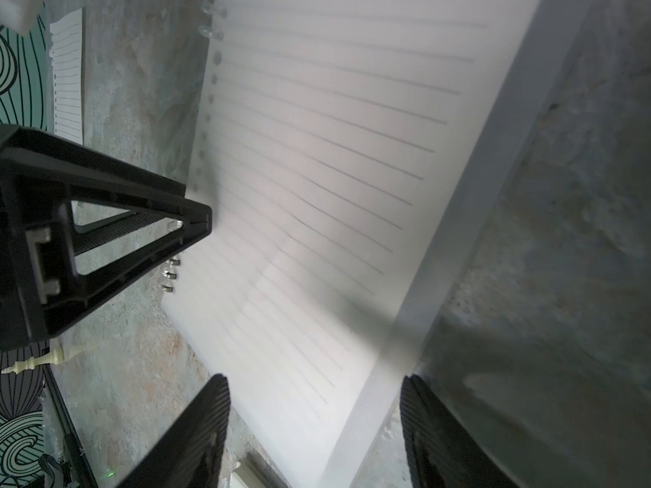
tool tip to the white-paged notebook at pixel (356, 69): 108 millimetres.
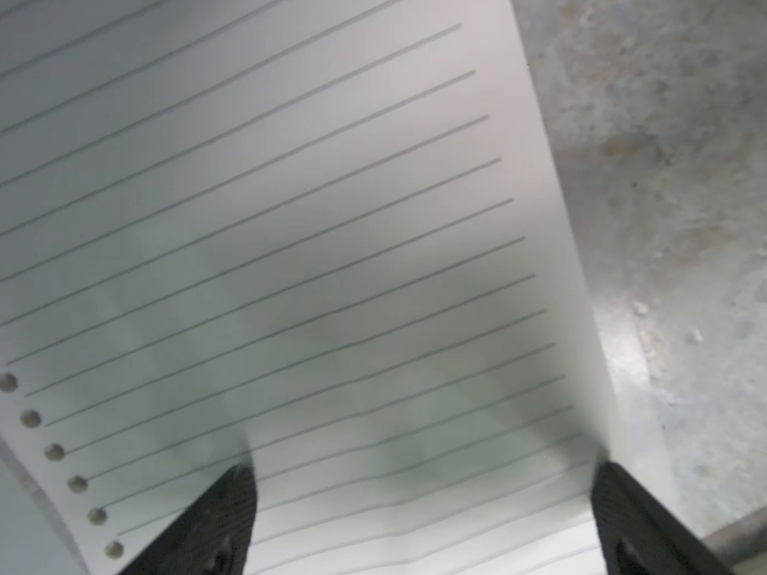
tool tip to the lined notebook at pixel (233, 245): 71 millimetres.
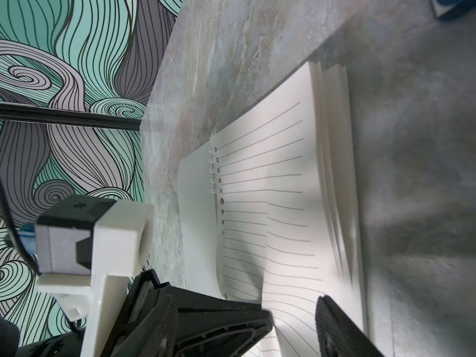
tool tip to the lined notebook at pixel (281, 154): 93 millimetres.
